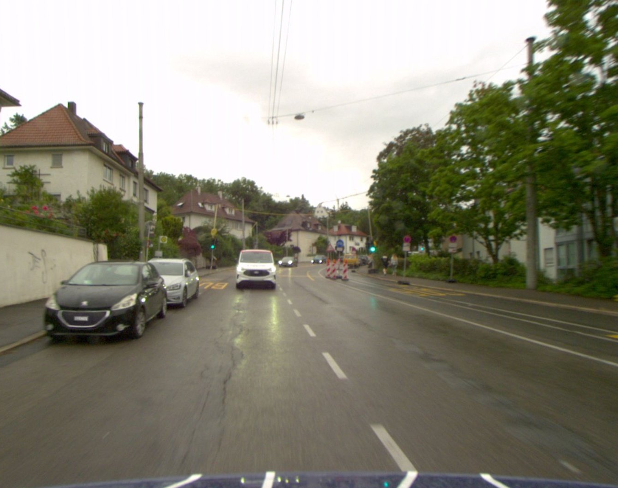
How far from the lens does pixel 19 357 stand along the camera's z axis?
653 centimetres

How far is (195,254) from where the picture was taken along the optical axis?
35.5m

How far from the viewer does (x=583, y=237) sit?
2511 cm

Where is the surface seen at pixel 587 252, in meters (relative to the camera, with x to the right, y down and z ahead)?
(15.23, 0.57, 24.84)

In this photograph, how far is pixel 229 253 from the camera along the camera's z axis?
52.3 meters

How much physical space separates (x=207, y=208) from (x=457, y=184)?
5306 cm

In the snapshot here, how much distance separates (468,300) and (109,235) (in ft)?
57.6

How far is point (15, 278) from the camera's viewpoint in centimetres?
1075

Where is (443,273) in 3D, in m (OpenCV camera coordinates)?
(8.14, 1.88, 26.91)

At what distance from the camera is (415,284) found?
2421 centimetres

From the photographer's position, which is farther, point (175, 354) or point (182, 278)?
point (182, 278)

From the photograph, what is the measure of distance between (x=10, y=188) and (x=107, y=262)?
53.0 feet

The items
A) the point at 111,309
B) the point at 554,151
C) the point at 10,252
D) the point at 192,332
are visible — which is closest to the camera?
the point at 111,309

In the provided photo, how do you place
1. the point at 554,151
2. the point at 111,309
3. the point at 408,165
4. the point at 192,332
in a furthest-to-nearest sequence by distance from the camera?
the point at 408,165
the point at 554,151
the point at 192,332
the point at 111,309

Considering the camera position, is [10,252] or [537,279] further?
[537,279]

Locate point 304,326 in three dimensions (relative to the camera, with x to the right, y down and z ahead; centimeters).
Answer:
(-16, 199, 995)

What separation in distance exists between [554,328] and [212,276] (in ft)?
76.5

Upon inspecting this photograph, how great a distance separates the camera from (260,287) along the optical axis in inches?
851

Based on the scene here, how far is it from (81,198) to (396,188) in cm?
2550

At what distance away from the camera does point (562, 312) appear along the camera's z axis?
12.5 m

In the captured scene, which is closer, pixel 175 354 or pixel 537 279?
pixel 175 354

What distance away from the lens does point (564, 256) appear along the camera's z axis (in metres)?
26.6

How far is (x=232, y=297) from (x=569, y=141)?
1256 centimetres
